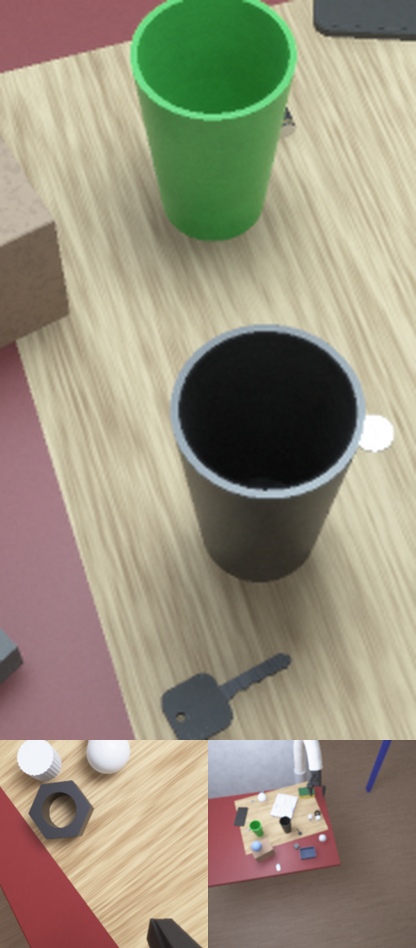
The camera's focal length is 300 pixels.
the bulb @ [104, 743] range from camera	0.191 metres
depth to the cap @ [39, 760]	0.200 metres
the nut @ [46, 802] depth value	0.211 metres
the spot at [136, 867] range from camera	0.222 metres
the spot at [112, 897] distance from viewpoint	0.224 metres
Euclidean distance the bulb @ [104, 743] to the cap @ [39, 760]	0.046 metres
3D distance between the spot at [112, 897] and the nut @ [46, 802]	0.083 metres
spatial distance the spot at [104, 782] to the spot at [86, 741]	0.034 metres
